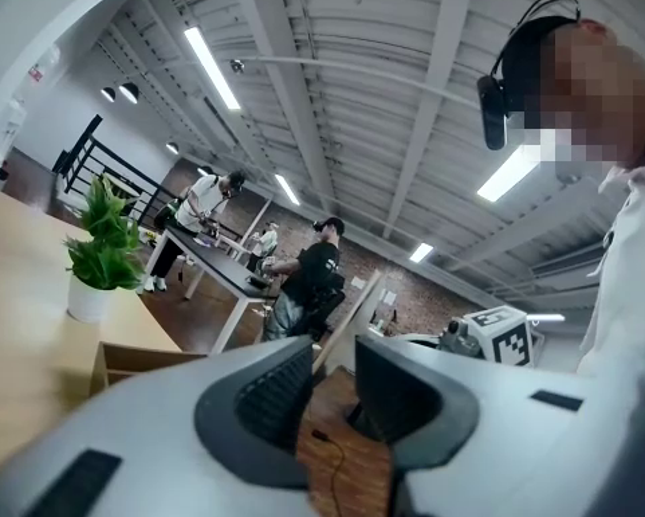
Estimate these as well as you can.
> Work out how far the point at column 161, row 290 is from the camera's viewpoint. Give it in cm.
203.8 cm.
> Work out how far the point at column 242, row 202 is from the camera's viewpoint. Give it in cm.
539.7 cm.
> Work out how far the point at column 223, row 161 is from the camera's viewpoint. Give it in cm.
532.5 cm.
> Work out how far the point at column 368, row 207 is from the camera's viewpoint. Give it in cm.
430.5 cm.
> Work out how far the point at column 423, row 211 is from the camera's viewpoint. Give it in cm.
319.5 cm.
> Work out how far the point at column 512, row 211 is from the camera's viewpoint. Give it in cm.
190.9 cm.
